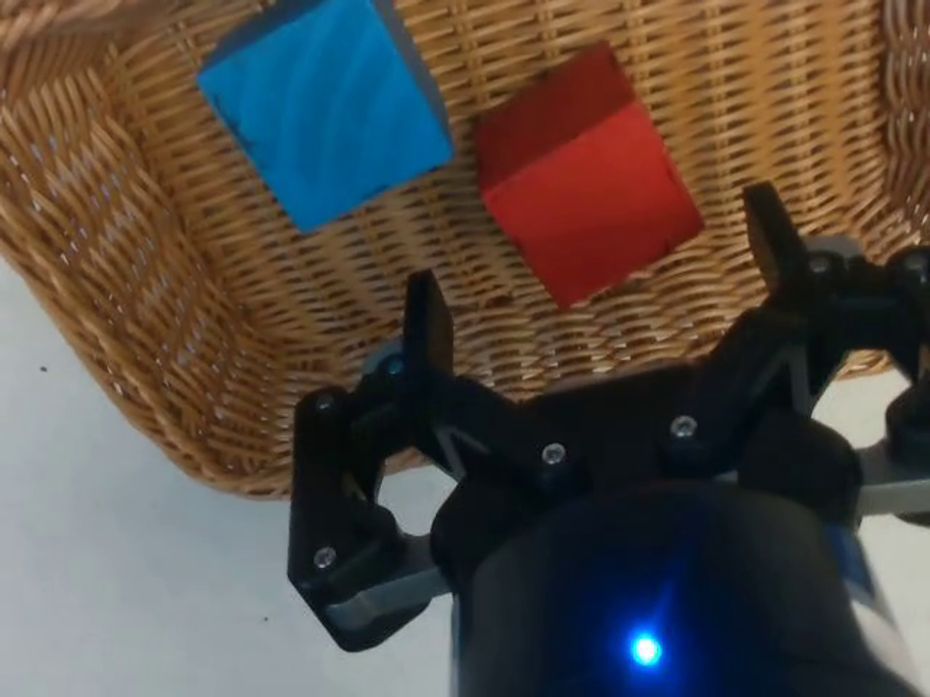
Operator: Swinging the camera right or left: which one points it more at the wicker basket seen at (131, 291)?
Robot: left
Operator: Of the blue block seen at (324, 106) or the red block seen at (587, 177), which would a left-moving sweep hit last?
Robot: the blue block
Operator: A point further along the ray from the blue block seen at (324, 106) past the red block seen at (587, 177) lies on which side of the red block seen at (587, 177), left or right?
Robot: right
